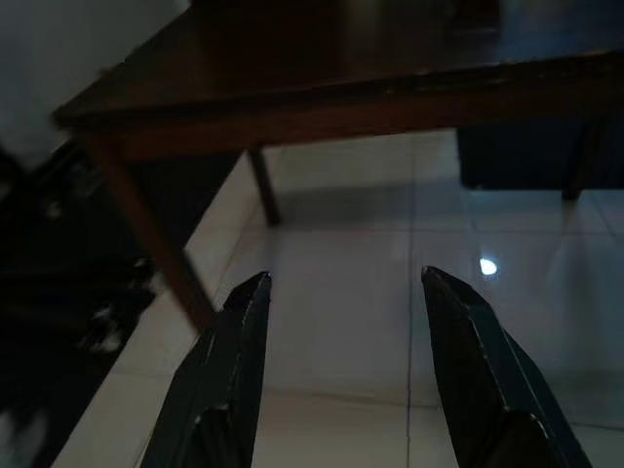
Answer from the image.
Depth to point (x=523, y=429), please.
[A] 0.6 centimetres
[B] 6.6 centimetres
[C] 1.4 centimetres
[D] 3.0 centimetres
[B]
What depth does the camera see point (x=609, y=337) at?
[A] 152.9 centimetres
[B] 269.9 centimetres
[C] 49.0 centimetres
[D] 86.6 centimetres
[D]
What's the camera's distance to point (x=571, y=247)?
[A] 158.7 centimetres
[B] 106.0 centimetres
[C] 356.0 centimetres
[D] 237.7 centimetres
[B]
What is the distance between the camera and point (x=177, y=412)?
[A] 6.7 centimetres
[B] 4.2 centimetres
[A]
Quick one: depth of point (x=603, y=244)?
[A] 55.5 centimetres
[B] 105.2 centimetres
[B]
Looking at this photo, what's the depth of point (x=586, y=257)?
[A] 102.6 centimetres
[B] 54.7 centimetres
[A]
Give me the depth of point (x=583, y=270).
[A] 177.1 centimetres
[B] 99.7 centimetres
[B]
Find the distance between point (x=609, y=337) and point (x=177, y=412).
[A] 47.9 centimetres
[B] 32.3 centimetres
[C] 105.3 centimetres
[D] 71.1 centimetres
[C]
